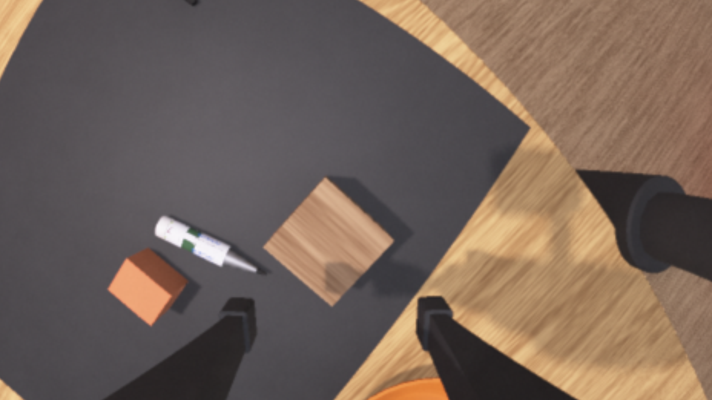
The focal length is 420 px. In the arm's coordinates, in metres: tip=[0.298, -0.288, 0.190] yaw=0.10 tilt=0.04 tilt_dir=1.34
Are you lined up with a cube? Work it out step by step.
Cube: pixel (329, 241)
Where the gripper would land: (333, 262)
Error right in the image ≈ -0.003 m
Error up in the image ≈ 0.013 m
Image right, in the arm's axes = (cos(yaw), sin(yaw)) = (cos(0.10), sin(0.10)) = (0.995, 0.100)
Image up, in the arm's axes = (-sin(yaw), cos(yaw)) = (-0.100, 0.995)
Move = error right * image right + error up * image up = -0.003 * (0.995, 0.100) + 0.013 * (-0.100, 0.995) = (-0.004, 0.013) m
New position = tip + move = (0.298, -0.288) + (-0.004, 0.013) = (0.294, -0.275) m
Length of the move = sqrt((-0.004)^2 + 0.013^2) = 0.014 m
Lined up (within 0.02 m)? 0.014 < 0.02, so yes
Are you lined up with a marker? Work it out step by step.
Marker: pixel (203, 245)
Where the gripper would land: (333, 262)
Error right in the image ≈ -0.094 m
Error up in the image ≈ 0.003 m
Image right, in the arm's axes = (cos(yaw), sin(yaw)) = (cos(0.10), sin(0.10)) = (0.995, 0.100)
Image up, in the arm's axes = (-sin(yaw), cos(yaw)) = (-0.100, 0.995)
Move = error right * image right + error up * image up = -0.094 * (0.995, 0.100) + 0.003 * (-0.100, 0.995) = (-0.094, -0.006) m
New position = tip + move = (0.298, -0.288) + (-0.094, -0.006) = (0.204, -0.294) m
Length of the move = sqrt((-0.094)^2 + (-0.006)^2) = 0.094 m
Lined up (within 0.02 m)? 0.094 >= 0.02, so no
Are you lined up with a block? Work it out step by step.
Block: pixel (148, 285)
Where the gripper would land: (333, 262)
Error right in the image ≈ -0.132 m
Error up in the image ≈ -0.020 m
Image right, in the arm's axes = (cos(yaw), sin(yaw)) = (cos(0.10), sin(0.10)) = (0.995, 0.100)
Image up, in the arm's axes = (-sin(yaw), cos(yaw)) = (-0.100, 0.995)
Move = error right * image right + error up * image up = -0.132 * (0.995, 0.100) + (-0.020) * (-0.100, 0.995) = (-0.129, -0.033) m
New position = tip + move = (0.298, -0.288) + (-0.129, -0.033) = (0.169, -0.321) m
Length of the move = sqrt((-0.129)^2 + (-0.033)^2) = 0.133 m
Lined up (within 0.02 m)? 0.133 >= 0.02, so no
